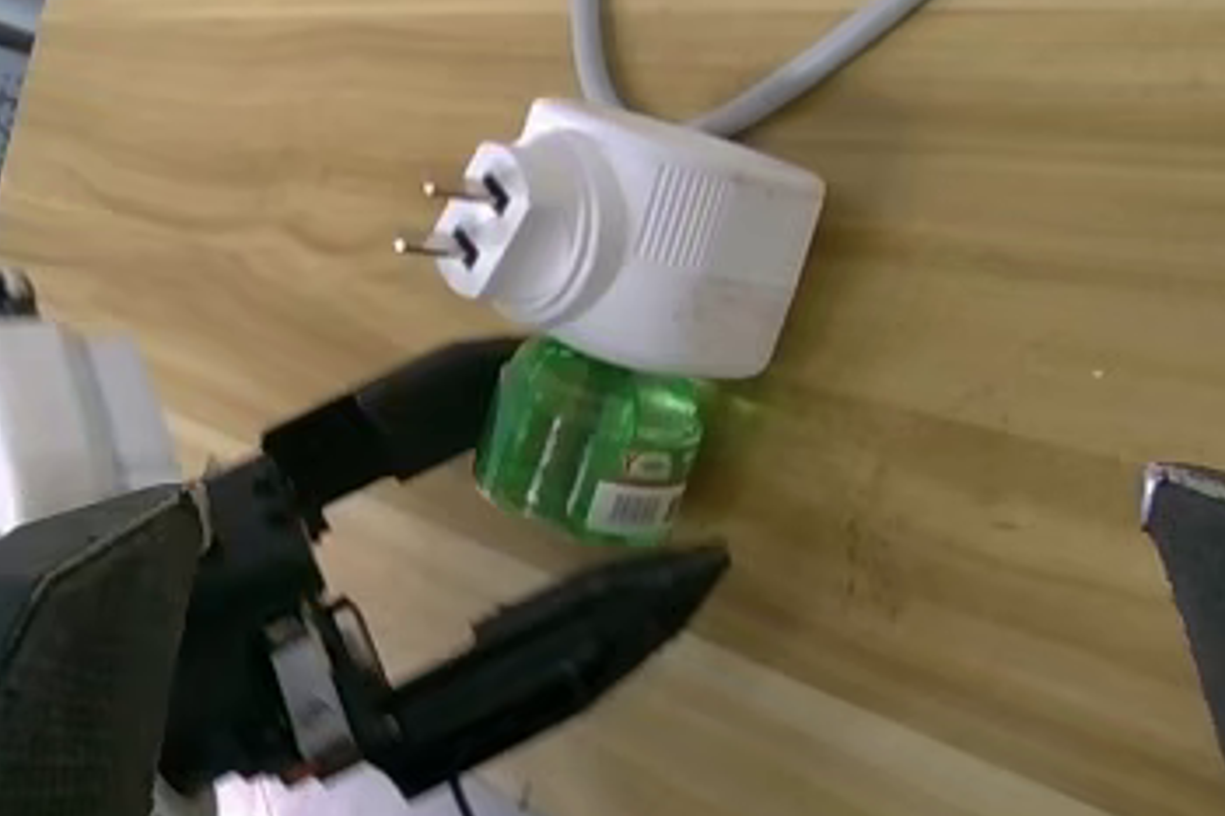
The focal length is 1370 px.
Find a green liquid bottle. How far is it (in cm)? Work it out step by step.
Position in the image: (586, 450)
Edge pixels: (490, 412), (687, 474)
Span in the image = sqrt((687 - 490)**2 + (474 - 412)**2) = 207 px
True span ~ 4.2 cm
Depth = focal length * true span / span in the image = 1370 * 4.2 / 207 = 27.8 cm
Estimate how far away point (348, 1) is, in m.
0.42
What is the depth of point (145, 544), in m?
0.09
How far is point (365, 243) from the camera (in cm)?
39.4
